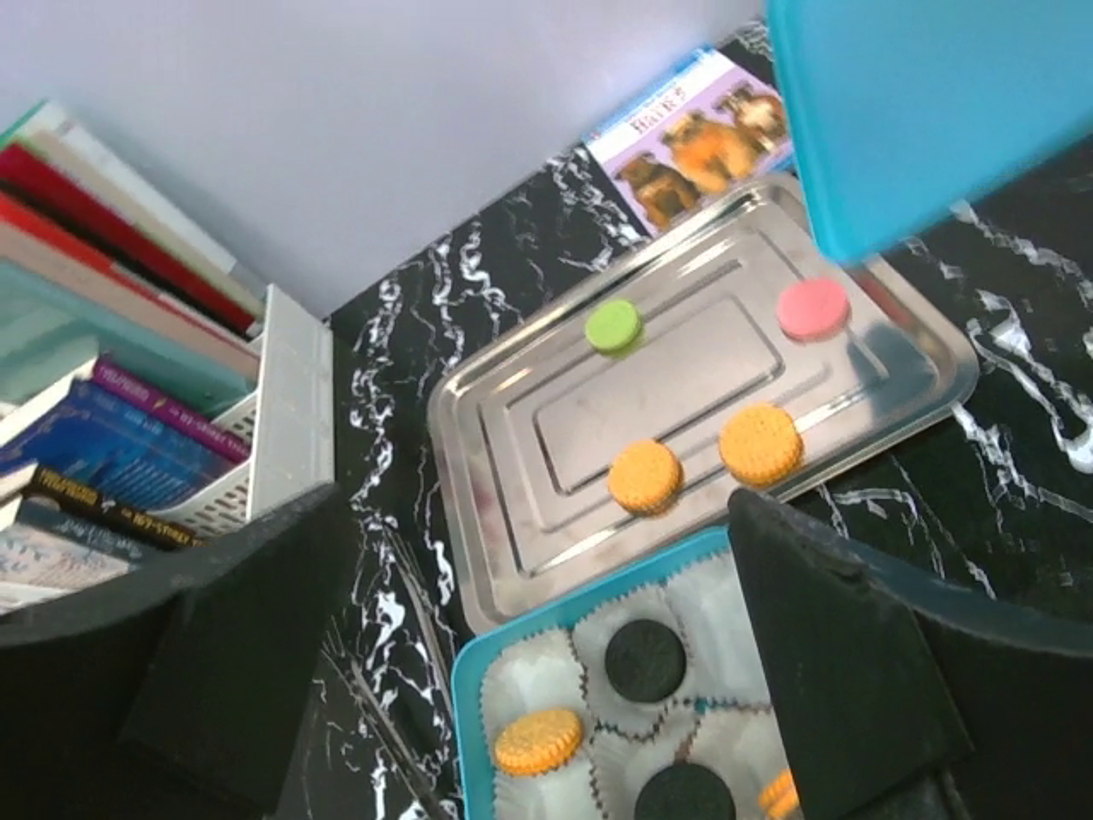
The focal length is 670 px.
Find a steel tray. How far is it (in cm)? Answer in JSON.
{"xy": [533, 417], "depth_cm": 52.3}
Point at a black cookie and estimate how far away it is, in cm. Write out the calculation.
Pixel: (646, 658)
Opposite edges: (616, 633), (674, 691)
Span in pixels = sqrt((674 - 616)^2 + (691 - 633)^2) = 82 px
Physical span ≈ 4.5 cm
Depth = focal length * physical span / span in pixels = 670 * 4.5 / 82 = 36.8 cm
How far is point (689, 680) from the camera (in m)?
0.344
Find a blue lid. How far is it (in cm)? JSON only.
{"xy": [924, 101], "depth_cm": 27.6}
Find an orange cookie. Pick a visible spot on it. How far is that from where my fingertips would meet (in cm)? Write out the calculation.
Where the fingertips would meet: pixel (540, 503), depth ≈ 14.9 cm
Orange cookie: pixel (760, 445), depth ≈ 39.8 cm
Ahead = object depth - fingertip depth = 39.8 - 14.9 = 24.9 cm
Right of the fingertips ≈ 12.9 cm
Down from the fingertips ≈ -0.2 cm
Distance = sqrt(ahead^2 + right^2 + down^2) = sqrt(24.9^2 + 12.9^2 + (-0.2)^2) = 28.0 cm
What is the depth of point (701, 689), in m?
0.331
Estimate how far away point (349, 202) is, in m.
0.689
